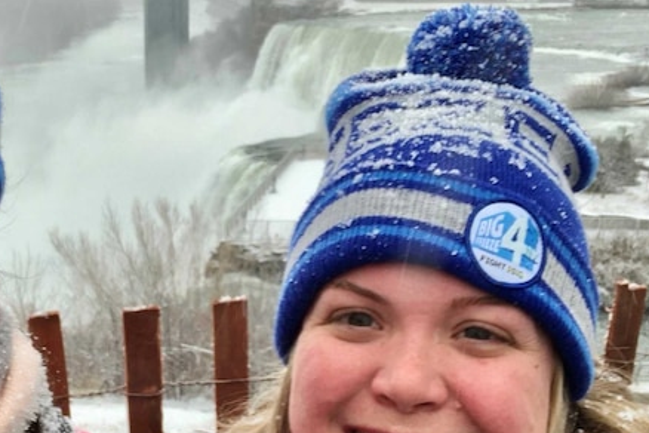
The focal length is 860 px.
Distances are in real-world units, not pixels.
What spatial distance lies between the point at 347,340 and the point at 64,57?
3831 centimetres

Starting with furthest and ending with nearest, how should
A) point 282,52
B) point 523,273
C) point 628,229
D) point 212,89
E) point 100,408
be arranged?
point 212,89 → point 282,52 → point 628,229 → point 100,408 → point 523,273

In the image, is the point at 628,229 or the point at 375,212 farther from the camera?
the point at 628,229

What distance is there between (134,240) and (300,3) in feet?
46.2

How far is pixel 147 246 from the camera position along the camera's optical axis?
15.3 meters

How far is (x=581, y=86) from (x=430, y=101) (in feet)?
76.8

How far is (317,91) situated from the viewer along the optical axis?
24242 mm

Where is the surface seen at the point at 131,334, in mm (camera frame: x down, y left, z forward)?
(346, 569, 2476)

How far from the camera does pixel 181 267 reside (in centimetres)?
1608

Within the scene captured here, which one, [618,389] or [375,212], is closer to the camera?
[375,212]

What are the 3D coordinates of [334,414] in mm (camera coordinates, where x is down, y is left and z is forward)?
(282, -14, 1223)

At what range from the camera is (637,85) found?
24613mm

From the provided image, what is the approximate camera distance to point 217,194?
24894 mm

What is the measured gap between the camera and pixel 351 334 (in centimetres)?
124

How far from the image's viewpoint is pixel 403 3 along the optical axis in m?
26.2

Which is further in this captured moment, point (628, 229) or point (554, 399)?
point (628, 229)

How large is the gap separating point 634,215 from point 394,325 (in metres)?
18.4

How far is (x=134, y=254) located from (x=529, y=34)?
1506 centimetres

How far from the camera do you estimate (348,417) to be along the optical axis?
121 centimetres

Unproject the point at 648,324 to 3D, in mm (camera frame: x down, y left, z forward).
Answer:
(1811, -5320, 14960)

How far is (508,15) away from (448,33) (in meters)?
0.10

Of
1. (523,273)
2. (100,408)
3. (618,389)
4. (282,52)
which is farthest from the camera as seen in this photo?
(282,52)

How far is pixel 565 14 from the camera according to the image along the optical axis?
26793mm
